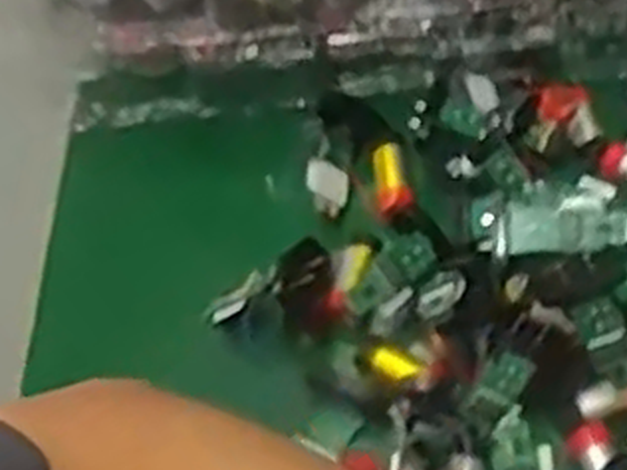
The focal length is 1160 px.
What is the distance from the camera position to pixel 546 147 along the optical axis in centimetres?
47.3

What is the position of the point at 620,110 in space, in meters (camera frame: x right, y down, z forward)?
(0.132, -0.054, 0.488)

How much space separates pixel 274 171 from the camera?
0.550 m

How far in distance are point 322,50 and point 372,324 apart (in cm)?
12.5

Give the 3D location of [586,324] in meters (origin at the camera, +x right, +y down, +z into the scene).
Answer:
(0.091, 0.030, 0.384)

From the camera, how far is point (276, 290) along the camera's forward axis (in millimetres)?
444

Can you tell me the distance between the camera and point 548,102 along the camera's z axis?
46.7cm

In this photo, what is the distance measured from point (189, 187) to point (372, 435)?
0.179 meters

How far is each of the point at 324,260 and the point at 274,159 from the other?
0.359 feet

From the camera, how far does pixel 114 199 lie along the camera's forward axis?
1.860ft

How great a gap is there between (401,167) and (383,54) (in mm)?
54

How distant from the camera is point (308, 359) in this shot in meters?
0.462

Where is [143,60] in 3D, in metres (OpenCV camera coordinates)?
(-0.071, -0.075, 0.518)

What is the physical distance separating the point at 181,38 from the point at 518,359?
0.633 feet

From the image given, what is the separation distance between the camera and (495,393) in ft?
1.360

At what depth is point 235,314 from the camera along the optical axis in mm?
457

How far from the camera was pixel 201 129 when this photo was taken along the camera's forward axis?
539mm
